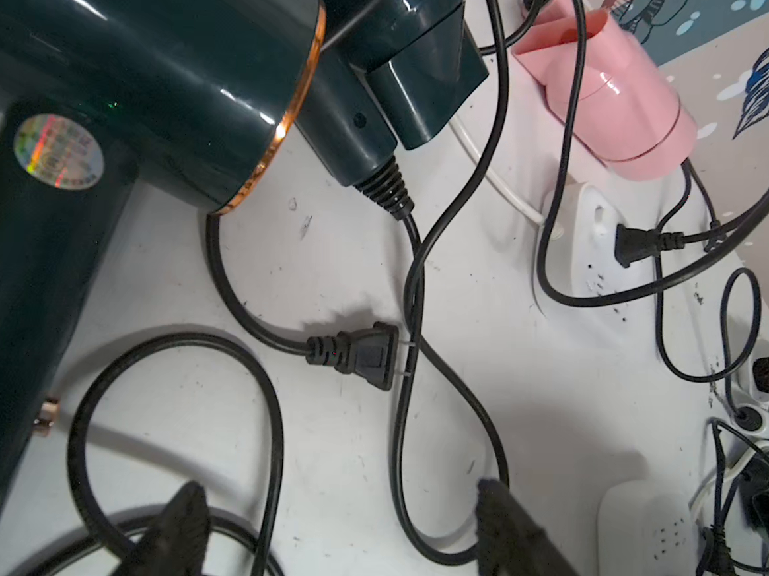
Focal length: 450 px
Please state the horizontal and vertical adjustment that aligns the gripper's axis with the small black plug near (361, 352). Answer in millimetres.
10 millimetres right; 39 millimetres down

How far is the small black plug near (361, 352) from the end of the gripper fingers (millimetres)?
102 millimetres

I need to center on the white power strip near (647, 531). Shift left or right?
Right

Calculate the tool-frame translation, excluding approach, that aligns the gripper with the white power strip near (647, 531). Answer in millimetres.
206 millimetres right; 204 millimetres down

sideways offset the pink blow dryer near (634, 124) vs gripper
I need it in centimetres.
21.6 centimetres right

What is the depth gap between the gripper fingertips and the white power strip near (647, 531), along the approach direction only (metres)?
0.122 metres

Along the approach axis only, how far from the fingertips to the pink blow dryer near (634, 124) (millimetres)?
266 millimetres

